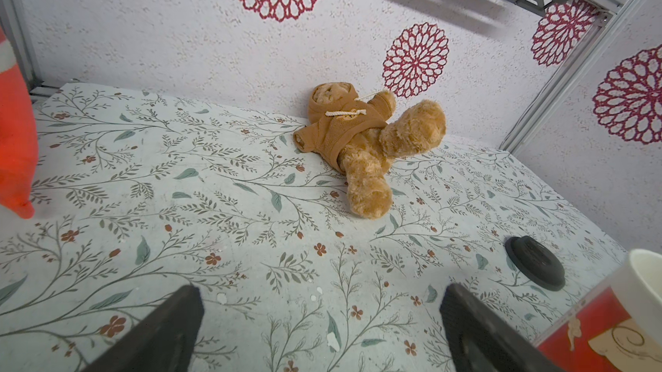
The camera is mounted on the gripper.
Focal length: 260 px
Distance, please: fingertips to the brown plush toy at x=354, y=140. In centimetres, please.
Around 34.2 cm
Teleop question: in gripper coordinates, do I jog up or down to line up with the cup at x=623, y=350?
Down
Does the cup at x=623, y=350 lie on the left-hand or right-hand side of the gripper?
Right
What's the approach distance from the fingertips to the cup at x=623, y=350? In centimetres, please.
Around 2.7 cm
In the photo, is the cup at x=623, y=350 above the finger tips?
No
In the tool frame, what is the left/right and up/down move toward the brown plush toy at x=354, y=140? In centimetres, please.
Right: 4.4 cm, then down: 8.9 cm
